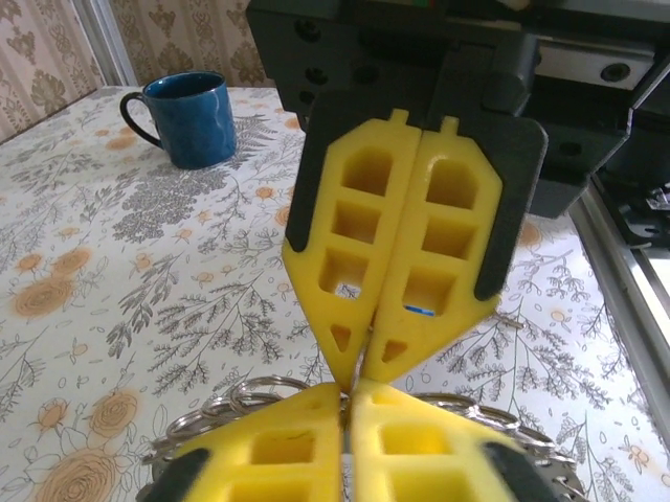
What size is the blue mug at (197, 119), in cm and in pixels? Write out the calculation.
True size ≈ 11.6 cm
Endpoints: (137, 133), (232, 112)
Size in the image = sqrt((232 - 137)^2 + (133 - 112)^2) = 97 px
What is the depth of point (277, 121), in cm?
56.4
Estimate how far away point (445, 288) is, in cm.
9.4
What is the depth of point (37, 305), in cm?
31.8
